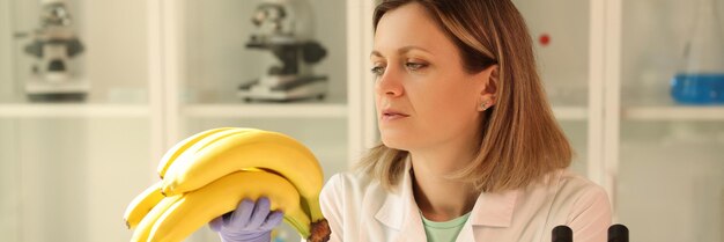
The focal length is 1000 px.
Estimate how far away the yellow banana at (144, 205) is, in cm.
124.8
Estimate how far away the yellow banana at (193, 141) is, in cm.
122.6
